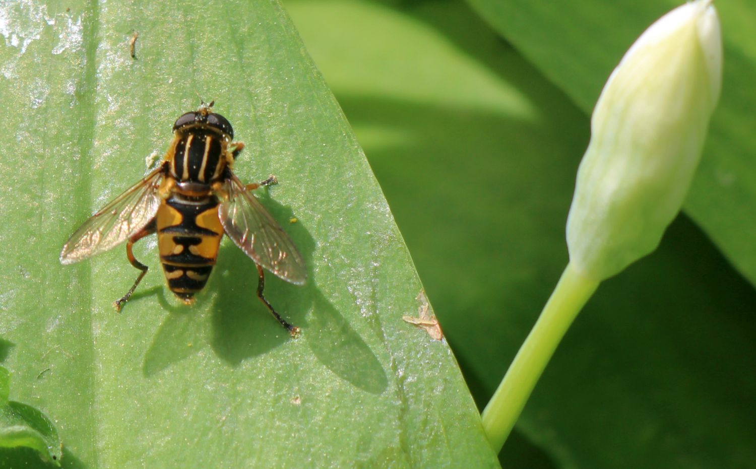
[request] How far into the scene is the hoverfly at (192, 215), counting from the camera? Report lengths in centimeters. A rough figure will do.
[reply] 7 centimeters
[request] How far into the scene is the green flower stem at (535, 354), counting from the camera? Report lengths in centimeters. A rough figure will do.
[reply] 6 centimeters
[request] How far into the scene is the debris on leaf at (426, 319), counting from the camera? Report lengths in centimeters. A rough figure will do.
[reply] 6 centimeters
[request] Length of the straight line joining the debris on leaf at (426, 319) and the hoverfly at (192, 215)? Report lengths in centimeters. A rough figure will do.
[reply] 2 centimeters
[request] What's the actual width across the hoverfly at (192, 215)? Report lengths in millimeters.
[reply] 13 millimeters
